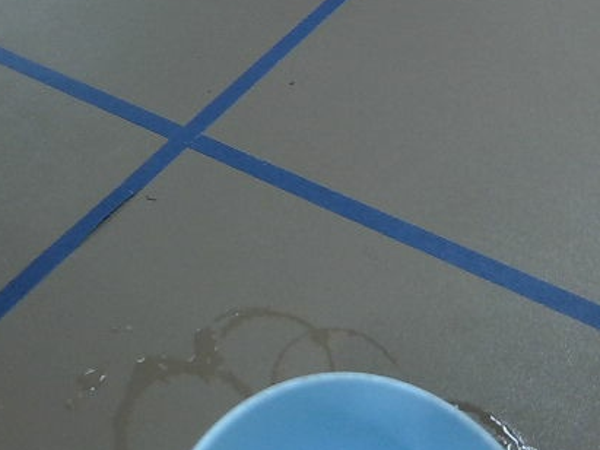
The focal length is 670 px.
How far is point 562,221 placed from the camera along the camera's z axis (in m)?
0.27

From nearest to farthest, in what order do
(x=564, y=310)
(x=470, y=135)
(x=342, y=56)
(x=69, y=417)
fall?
(x=69, y=417), (x=564, y=310), (x=470, y=135), (x=342, y=56)

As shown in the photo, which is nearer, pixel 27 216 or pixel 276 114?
pixel 27 216

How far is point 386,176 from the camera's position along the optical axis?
11.16 inches

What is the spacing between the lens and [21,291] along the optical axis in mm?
250

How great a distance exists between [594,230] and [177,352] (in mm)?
164

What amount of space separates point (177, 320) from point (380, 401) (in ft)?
0.34

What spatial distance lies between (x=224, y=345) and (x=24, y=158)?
0.448 ft

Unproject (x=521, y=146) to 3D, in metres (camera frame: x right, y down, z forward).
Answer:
(0.095, -0.034, 0.292)

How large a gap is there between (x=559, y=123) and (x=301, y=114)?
11.5 centimetres

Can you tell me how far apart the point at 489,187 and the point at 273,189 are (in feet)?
0.29

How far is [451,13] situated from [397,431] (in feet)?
0.85

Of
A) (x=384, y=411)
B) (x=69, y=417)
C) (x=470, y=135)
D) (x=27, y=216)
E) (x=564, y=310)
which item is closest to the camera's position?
(x=384, y=411)

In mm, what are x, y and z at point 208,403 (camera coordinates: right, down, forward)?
(-30, 59, 219)

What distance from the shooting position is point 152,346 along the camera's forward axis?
0.23 meters

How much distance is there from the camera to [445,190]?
0.28 metres

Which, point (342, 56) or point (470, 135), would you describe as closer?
point (470, 135)

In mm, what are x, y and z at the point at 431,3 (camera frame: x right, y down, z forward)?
(71, -119, 366)

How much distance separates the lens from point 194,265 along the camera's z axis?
0.26m

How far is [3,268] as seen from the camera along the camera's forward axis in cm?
25.8

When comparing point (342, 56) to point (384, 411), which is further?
point (342, 56)

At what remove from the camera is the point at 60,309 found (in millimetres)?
245

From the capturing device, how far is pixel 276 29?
0.36 meters
